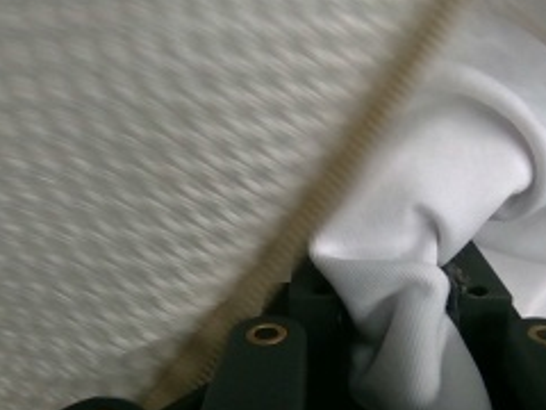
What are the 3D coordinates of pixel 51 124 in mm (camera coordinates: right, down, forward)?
(-34, -12, 82)

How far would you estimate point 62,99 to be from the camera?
81 millimetres

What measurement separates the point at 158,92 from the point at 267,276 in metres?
0.04

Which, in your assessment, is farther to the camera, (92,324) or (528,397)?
(92,324)

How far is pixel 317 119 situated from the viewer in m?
0.08

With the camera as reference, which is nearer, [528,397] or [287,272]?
[528,397]

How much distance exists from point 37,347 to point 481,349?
78 millimetres

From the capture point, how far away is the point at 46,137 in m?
0.08

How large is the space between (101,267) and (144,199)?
15mm

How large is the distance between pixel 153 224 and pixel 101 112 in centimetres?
1.9

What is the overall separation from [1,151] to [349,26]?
5.8 cm

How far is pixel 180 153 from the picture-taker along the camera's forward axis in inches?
3.25

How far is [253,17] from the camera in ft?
0.25

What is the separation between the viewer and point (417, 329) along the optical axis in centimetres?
7.2

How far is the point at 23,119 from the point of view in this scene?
8.2 cm

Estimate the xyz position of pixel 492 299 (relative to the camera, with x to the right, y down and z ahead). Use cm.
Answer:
(3.6, 1.5, 7.7)

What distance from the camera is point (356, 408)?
78 mm

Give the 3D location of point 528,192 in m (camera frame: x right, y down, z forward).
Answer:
(0.048, -0.002, 0.088)

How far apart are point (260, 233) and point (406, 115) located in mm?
33

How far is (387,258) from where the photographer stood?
0.276ft
